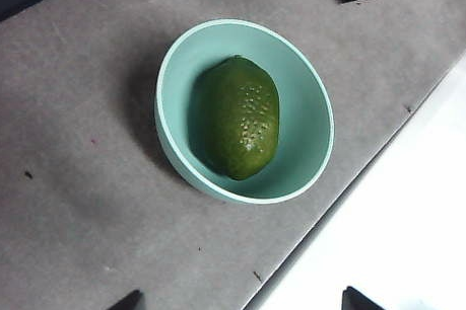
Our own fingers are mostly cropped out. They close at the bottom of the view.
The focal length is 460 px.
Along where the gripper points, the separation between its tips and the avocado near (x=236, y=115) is 17.7 centimetres.
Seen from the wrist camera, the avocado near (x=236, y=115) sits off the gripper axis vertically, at 1.5 centimetres up.
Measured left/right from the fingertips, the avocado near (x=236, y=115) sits 0.7 centimetres left.
